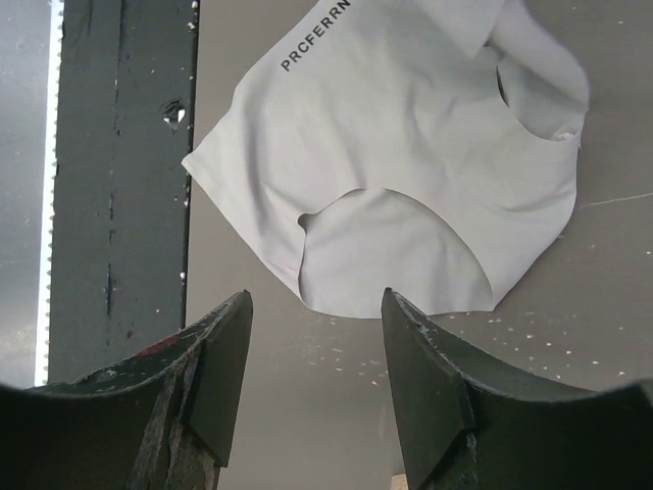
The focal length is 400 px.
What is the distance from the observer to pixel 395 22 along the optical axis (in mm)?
266

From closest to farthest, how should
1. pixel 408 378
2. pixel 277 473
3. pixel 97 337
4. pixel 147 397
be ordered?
pixel 147 397 → pixel 408 378 → pixel 277 473 → pixel 97 337

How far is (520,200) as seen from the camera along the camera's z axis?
247 mm

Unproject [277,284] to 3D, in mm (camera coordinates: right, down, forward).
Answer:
(-34, 25, 280)

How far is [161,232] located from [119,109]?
10.1 centimetres

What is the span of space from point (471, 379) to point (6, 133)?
400mm

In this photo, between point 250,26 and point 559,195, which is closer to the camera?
point 559,195

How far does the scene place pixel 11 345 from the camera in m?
0.319

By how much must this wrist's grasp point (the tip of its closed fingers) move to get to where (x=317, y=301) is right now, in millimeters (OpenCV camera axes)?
(-2, 16, 124)

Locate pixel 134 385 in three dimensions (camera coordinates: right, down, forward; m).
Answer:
(-0.033, 0.024, 0.068)

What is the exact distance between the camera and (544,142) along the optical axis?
0.245 metres

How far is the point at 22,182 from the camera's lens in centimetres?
31.9

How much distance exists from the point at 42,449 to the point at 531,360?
260 millimetres

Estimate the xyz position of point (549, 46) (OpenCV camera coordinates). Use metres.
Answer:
(0.120, -0.109, 0.213)

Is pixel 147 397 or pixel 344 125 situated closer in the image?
pixel 147 397

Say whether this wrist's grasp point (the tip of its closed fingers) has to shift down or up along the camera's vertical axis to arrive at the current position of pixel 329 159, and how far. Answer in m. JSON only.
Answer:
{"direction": "up", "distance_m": 0.081}

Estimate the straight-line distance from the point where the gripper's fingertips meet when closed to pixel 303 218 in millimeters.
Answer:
134

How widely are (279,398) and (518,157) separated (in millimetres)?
224

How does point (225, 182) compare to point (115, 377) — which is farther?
point (225, 182)

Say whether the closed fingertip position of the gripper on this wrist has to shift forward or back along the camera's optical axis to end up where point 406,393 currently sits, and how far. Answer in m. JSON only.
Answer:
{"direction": "back", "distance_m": 0.040}

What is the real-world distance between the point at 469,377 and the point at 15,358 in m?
0.373

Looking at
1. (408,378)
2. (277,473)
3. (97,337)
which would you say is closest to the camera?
(408,378)

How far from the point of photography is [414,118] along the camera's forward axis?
10.31 inches

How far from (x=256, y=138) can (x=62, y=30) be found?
0.189m

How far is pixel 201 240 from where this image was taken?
0.292 meters

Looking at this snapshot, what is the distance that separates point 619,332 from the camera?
23.5 cm

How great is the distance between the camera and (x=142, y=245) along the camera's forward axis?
299mm
